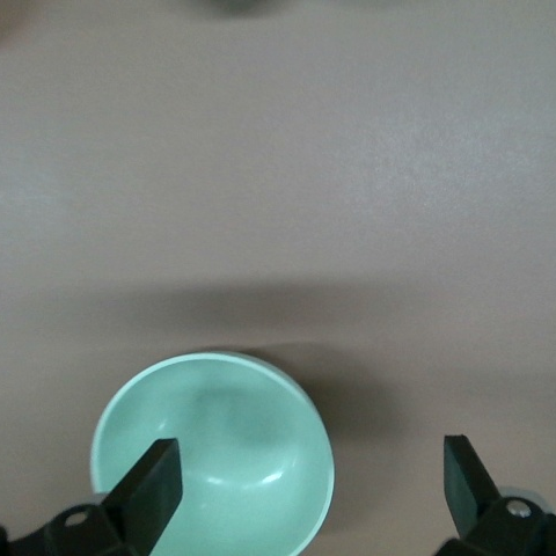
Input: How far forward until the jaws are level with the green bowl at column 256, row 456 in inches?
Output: 4.8 inches
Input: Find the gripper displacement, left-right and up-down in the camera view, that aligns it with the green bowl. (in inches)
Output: 1.8 inches to the left, 2.8 inches down
